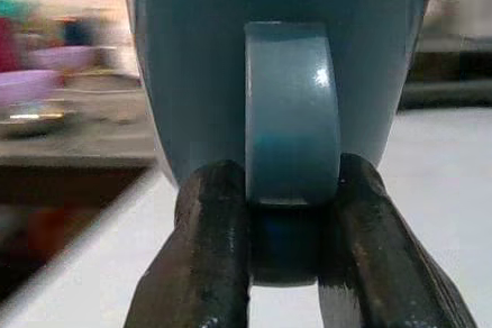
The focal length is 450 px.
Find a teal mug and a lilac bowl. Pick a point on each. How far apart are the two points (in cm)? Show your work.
Teal mug: pixel (278, 2), depth ≈ 8.3 cm
Lilac bowl: pixel (8, 89), depth ≈ 77.1 cm
Difference across the image ≈ 41.2 cm
Depth difference = 77.1 - 8.3 = 68.8 cm
Total distance = √(difference across the image² + depth difference²) = √(41.2² + 68.8²) = 80.2 cm
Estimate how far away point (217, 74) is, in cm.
9.3
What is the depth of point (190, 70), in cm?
9.6
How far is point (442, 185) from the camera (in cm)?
43.8
